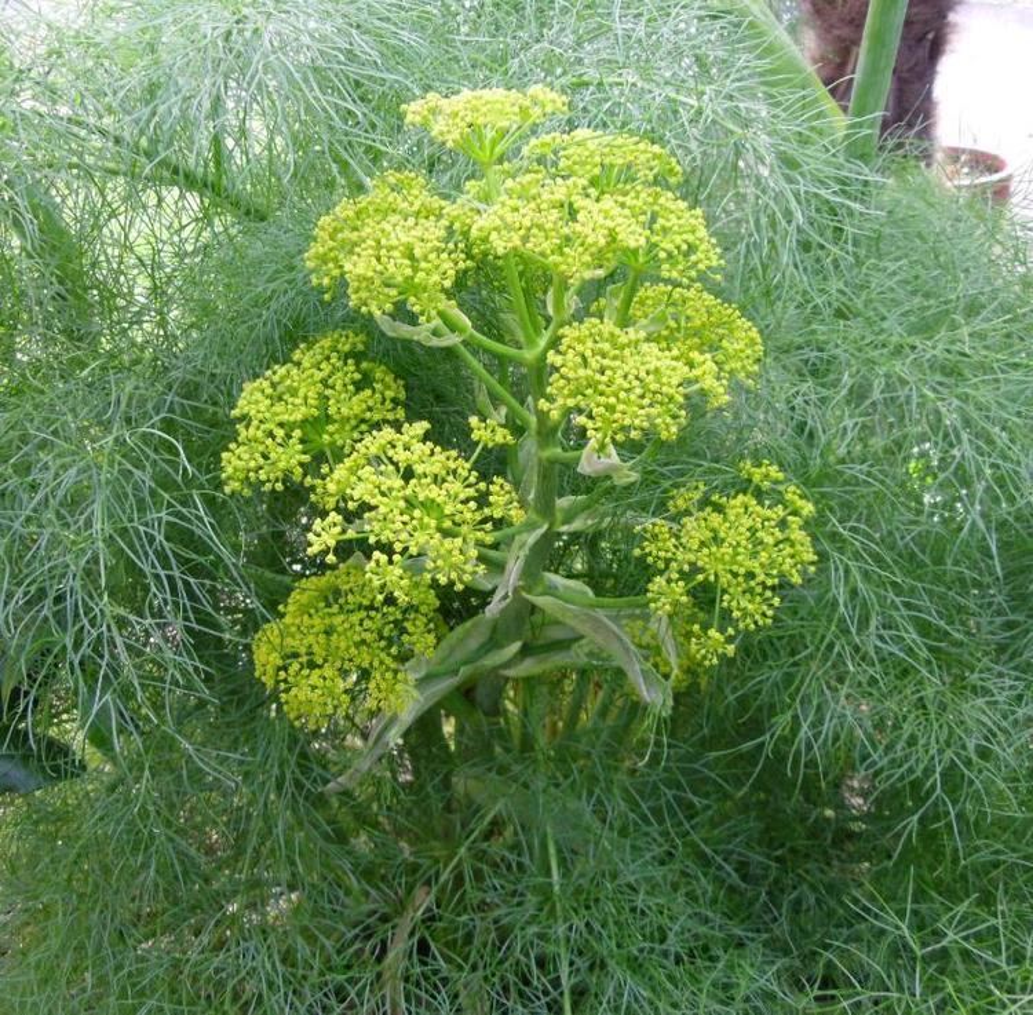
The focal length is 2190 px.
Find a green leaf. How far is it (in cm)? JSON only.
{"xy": [424, 703], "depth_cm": 163.0}
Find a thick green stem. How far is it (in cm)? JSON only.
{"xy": [493, 386], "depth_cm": 150.7}
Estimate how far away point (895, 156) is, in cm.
206.1
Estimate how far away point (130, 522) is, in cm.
162.8
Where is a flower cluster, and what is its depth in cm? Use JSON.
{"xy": [591, 226], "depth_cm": 142.5}
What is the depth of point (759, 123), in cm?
171.9
